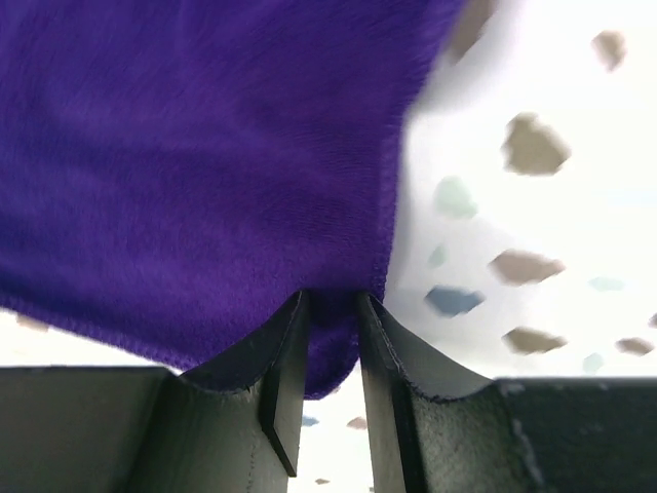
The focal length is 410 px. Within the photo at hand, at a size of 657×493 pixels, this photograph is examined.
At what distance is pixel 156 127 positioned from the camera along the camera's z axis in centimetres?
13.4

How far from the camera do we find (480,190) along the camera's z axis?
0.121 metres

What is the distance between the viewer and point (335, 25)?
10.8cm

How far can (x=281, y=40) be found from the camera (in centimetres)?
11.2

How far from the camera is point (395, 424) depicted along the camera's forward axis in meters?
0.065

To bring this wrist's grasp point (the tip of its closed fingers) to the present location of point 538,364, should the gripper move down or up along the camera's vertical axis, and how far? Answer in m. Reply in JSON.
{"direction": "down", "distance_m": 0.023}

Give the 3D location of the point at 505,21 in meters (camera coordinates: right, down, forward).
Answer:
(0.042, -0.058, 0.099)

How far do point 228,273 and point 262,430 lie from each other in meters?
0.098

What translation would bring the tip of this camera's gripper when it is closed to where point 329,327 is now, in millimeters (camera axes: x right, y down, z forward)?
(-2, 10, 5)

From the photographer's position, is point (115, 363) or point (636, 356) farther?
point (115, 363)

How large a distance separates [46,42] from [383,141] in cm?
11.3

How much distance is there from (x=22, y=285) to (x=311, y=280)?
0.469 feet

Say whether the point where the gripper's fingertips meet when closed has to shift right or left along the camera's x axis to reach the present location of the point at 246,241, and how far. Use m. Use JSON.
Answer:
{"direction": "left", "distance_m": 0.031}

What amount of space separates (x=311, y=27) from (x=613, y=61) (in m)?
0.077

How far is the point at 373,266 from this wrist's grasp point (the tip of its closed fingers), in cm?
2.2

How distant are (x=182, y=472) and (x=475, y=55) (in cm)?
11.0

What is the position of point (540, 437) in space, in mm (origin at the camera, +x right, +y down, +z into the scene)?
(15, 14, 30)

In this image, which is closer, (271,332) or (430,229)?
(271,332)

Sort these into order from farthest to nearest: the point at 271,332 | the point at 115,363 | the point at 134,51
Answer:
the point at 115,363 → the point at 134,51 → the point at 271,332

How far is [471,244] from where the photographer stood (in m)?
0.131

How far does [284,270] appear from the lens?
14.8 centimetres

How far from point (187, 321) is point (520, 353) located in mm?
134

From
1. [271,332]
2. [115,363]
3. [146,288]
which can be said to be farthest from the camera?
[115,363]

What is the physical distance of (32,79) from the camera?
0.447 feet

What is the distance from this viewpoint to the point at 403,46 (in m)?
0.106

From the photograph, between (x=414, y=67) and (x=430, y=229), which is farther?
(x=430, y=229)

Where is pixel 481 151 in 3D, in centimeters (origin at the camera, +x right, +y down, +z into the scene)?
(4.2, -2.9, 11.6)
